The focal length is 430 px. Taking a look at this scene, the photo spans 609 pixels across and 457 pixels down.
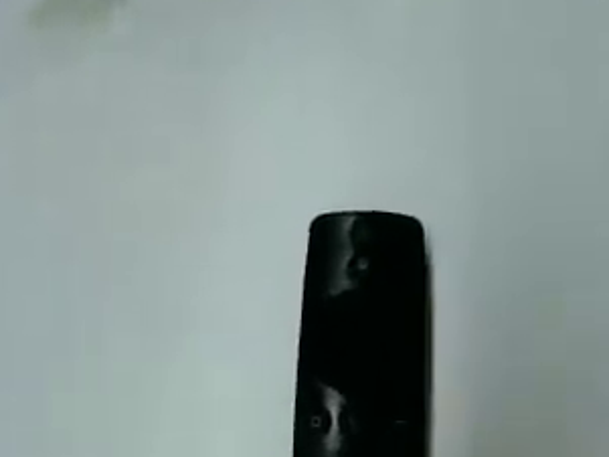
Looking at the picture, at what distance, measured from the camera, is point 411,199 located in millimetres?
159

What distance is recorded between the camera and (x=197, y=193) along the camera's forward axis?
0.178 m

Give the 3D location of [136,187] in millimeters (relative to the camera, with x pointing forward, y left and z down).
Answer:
(188, 77, -23)

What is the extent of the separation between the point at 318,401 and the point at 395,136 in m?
0.113

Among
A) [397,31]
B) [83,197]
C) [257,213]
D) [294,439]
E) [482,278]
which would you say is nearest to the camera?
[294,439]

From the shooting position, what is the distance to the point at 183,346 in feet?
0.478

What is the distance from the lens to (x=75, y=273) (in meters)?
0.172

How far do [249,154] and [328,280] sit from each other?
3.12 inches

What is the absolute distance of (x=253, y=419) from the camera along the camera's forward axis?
129 millimetres

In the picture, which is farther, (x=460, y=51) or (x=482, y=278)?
(x=460, y=51)

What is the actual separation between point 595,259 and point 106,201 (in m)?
0.210

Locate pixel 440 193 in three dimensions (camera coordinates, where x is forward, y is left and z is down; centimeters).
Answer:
(15.9, -5.1, -1.5)

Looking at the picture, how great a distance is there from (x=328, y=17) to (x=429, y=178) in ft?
0.428

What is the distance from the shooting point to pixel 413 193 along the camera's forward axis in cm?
16.0

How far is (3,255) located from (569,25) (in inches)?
13.63

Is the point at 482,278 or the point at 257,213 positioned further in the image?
the point at 257,213

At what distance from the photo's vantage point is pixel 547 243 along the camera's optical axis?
14.2cm

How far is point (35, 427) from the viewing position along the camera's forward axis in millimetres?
142

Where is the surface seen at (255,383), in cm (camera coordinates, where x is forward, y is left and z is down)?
(13.5, 1.7, 5.0)

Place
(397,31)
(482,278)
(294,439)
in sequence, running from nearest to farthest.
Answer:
(294,439), (482,278), (397,31)

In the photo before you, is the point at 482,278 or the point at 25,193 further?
the point at 25,193

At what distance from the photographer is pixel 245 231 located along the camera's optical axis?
6.45 inches

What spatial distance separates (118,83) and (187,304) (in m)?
0.161
